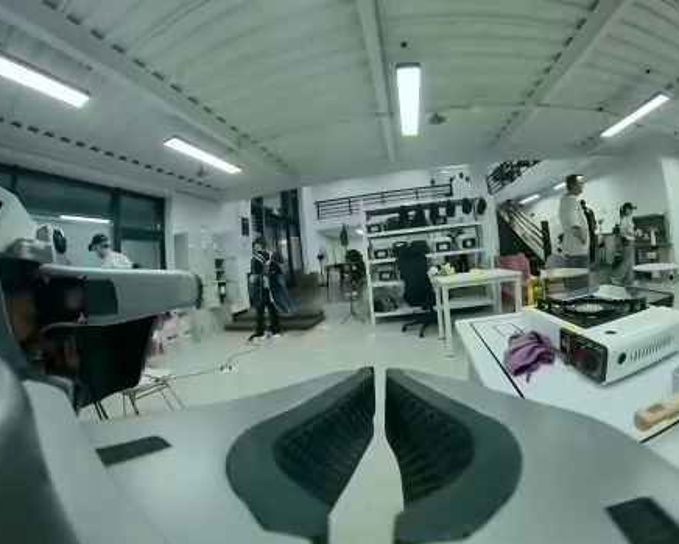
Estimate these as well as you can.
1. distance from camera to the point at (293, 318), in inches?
166.3 in
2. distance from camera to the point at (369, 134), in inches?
125.4 in
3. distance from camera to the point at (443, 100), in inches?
90.2 in
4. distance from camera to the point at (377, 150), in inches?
147.8 in
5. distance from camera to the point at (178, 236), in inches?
157.7 in
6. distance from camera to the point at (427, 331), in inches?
117.2 in
